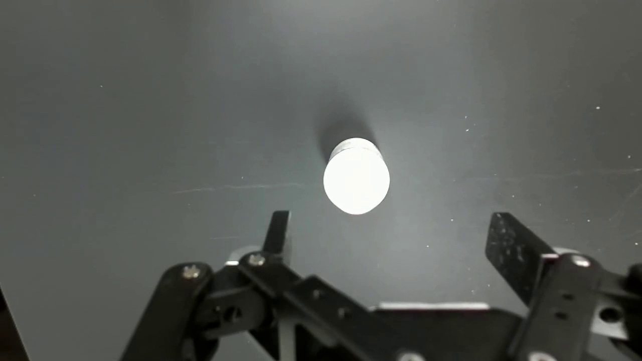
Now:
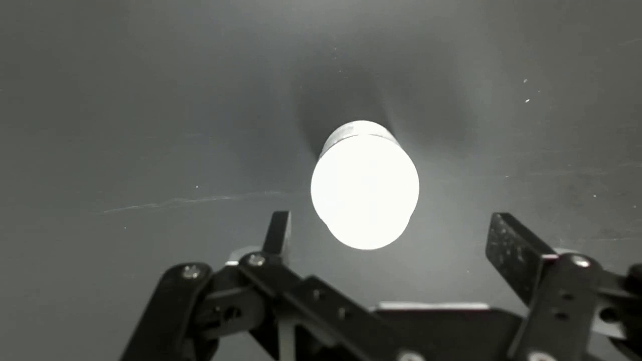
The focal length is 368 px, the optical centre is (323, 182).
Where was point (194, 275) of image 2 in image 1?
on the gripper
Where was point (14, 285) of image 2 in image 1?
[102, 244]
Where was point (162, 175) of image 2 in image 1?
[218, 169]
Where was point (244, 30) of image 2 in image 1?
[282, 75]
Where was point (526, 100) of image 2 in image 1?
[468, 129]
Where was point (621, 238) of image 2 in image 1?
[533, 226]
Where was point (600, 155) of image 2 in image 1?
[517, 168]
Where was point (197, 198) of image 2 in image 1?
[242, 186]
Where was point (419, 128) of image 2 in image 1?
[396, 145]
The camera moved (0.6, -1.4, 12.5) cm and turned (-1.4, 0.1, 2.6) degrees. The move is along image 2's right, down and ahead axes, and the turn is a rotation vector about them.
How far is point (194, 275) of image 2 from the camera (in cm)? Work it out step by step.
Same point in image 1: it moves with the camera, so can't triangulate
Estimated depth ≈ 10.6 cm
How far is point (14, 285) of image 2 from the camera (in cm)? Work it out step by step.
Same point in image 1: (102, 244)
Lens distortion: small
Corrected for the turn = (102, 244) rotated by (1.4, -0.1, -2.6) degrees = (105, 245)
Disparity in x = 105 − 14 = 91 px
Pixels from centre = 105 − 323 = -218 px
Depth = (focal length × move right − pixels from centre × move ahead) / disparity = (368 × 0.6 − (-218) × 12.5) / 91 = (220.8 − (-2725)) / 91 = 2945.8 / 91 = 32.4 cm
